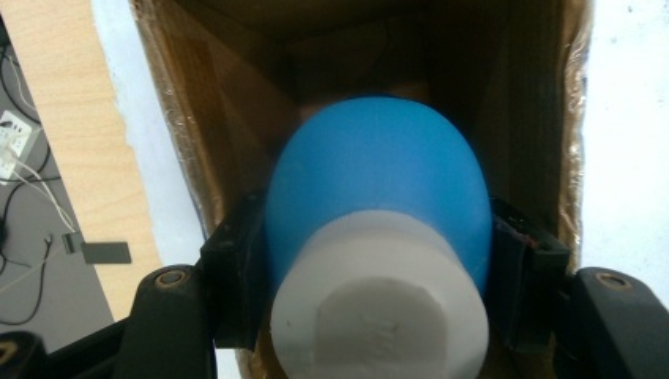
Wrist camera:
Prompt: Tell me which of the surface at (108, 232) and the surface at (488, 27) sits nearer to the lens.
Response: the surface at (488, 27)

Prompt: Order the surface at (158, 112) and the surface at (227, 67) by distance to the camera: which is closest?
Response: the surface at (227, 67)

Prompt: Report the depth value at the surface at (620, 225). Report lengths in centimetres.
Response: 23.7 cm

